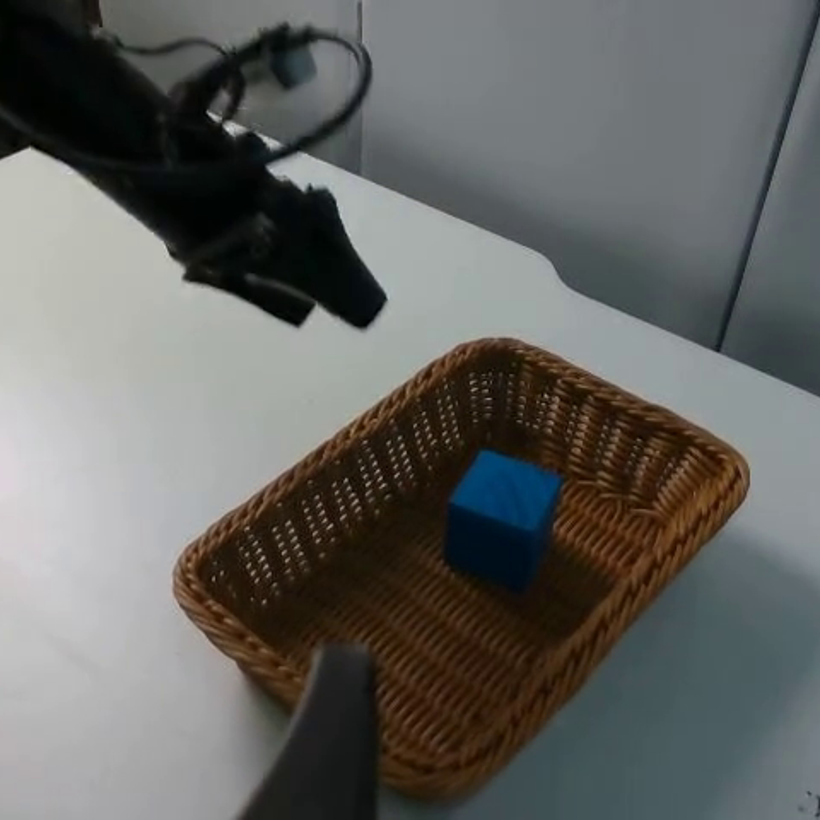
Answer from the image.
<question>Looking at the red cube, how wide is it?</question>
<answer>Red cube not visible.</answer>
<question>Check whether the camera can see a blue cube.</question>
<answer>Yep.</answer>
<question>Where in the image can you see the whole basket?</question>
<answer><369, 615></answer>
